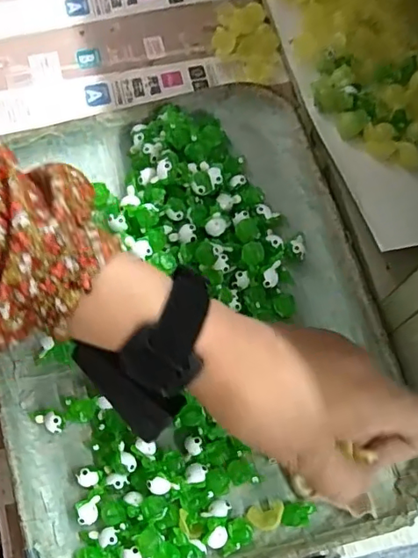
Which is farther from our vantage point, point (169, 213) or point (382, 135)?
point (382, 135)

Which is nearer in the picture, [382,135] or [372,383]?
[372,383]

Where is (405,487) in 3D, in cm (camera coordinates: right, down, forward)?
(12.5, 13.6, 32.7)

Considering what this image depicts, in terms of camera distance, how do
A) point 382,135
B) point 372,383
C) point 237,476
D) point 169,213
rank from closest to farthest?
point 372,383, point 237,476, point 169,213, point 382,135

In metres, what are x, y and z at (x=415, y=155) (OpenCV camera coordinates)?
(0.150, -0.083, 0.437)

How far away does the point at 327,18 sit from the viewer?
1.614 feet

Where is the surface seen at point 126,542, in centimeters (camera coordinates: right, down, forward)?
(-5.1, 16.2, 28.7)

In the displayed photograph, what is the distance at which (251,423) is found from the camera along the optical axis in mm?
246

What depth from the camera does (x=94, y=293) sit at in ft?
0.795

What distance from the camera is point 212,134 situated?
1.384 ft

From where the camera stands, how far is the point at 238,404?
244 mm

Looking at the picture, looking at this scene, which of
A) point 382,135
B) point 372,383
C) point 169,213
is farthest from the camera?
point 382,135

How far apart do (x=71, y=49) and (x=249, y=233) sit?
0.237m

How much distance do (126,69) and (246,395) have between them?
33.7cm

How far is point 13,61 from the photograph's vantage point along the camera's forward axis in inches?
18.46

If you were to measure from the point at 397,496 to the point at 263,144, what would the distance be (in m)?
0.279

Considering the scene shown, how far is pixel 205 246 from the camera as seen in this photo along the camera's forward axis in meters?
0.361

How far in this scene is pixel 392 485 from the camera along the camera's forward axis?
331 mm

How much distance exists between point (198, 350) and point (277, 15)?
0.363 metres

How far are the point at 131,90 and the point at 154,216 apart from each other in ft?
0.473

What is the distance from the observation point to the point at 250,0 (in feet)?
1.690

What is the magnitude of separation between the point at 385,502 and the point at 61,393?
0.223m
